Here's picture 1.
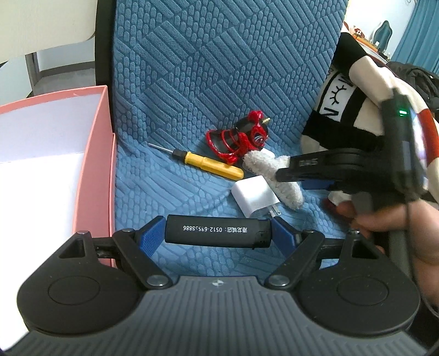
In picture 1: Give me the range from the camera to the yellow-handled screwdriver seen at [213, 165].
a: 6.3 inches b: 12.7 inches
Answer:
b
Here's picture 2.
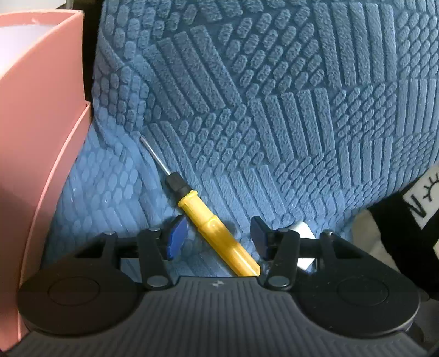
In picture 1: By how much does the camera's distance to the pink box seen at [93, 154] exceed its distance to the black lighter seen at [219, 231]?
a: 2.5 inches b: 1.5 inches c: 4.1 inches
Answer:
b
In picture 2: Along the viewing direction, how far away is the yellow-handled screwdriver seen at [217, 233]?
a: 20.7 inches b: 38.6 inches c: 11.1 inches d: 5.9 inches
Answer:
d
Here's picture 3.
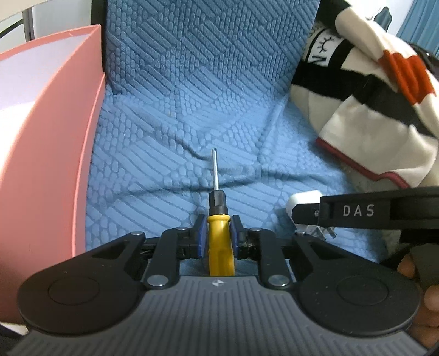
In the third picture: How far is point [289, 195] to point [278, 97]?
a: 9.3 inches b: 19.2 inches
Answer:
a
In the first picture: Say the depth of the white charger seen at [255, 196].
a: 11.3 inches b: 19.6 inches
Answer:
a
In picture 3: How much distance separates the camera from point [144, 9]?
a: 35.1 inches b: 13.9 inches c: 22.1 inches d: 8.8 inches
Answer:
d
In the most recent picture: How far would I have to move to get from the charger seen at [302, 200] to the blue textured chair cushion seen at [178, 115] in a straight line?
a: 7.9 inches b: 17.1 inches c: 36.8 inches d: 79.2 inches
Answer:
a
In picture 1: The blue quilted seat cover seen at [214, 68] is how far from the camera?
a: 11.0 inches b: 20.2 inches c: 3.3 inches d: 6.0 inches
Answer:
a
